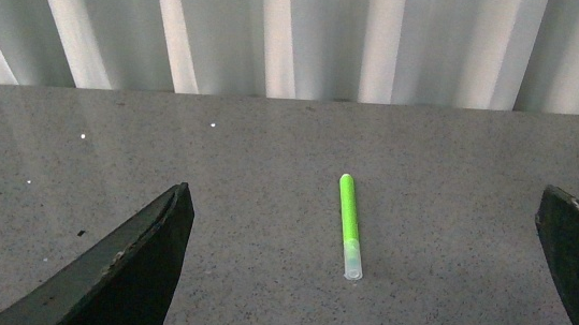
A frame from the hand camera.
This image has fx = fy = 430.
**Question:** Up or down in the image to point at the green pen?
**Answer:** down

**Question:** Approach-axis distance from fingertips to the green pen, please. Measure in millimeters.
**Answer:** 246mm

